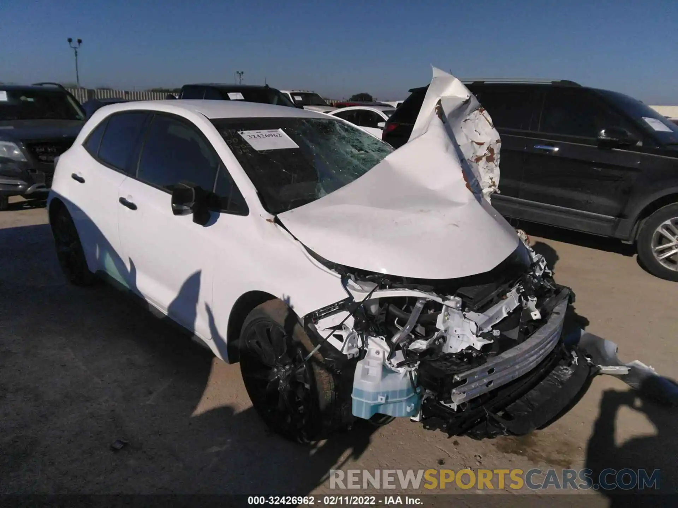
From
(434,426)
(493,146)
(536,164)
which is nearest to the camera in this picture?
(434,426)

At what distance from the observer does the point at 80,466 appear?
2699 millimetres

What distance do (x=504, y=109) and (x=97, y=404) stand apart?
19.5 feet

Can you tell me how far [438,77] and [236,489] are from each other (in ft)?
9.01

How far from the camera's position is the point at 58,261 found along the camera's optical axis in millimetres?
5340

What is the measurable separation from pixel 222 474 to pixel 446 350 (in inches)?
52.8

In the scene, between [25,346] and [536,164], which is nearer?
[25,346]

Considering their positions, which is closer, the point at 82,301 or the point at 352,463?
the point at 352,463

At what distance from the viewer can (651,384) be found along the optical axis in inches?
137

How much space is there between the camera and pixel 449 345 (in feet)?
8.14

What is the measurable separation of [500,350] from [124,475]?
2038mm

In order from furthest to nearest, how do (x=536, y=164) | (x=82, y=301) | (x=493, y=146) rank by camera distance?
(x=536, y=164), (x=82, y=301), (x=493, y=146)

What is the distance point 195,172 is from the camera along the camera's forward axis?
3324mm

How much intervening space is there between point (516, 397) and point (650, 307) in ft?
10.2

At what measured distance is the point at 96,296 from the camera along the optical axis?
4820mm

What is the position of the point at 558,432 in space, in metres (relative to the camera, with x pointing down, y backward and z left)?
(1.09, -3.11, -1.33)

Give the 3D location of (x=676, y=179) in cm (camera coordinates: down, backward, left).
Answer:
(-81, -552, -364)

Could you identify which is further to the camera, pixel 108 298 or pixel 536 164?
pixel 536 164

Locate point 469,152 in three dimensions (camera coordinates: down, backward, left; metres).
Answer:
(-0.67, -3.37, -0.86)

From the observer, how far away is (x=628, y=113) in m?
5.98

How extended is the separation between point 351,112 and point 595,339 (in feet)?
37.8

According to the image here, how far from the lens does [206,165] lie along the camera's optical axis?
3252 mm

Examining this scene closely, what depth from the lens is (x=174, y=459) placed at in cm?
278
